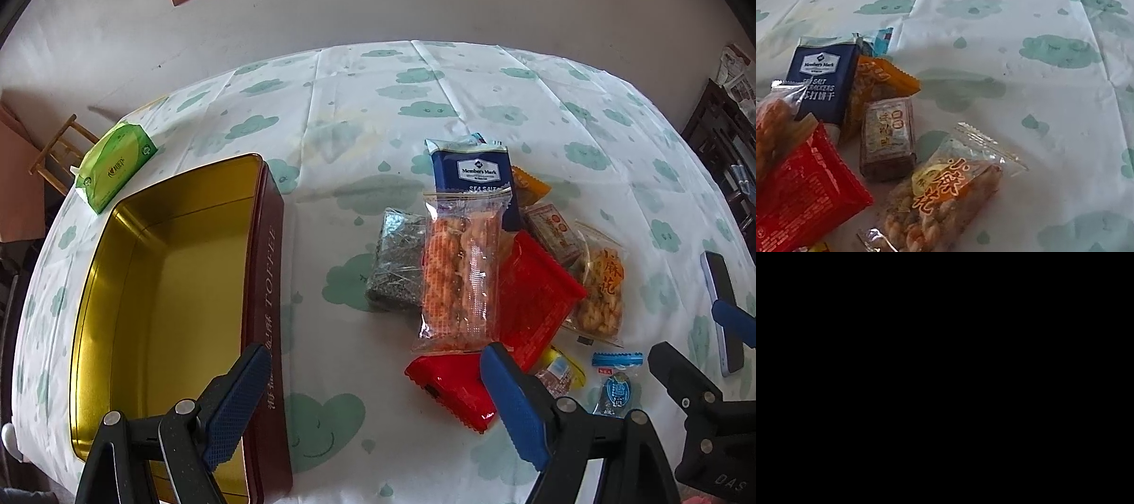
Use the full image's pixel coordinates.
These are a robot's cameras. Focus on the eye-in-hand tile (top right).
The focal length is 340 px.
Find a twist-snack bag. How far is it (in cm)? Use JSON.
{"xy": [942, 204], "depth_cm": 17.2}
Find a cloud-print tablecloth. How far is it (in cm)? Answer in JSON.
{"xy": [1091, 14], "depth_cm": 31.5}
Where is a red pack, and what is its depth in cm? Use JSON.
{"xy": [799, 206], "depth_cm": 16.7}
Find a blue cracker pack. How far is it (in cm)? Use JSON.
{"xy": [824, 80], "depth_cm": 20.4}
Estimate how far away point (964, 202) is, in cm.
17.8
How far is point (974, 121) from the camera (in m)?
0.232
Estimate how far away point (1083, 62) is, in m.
0.268
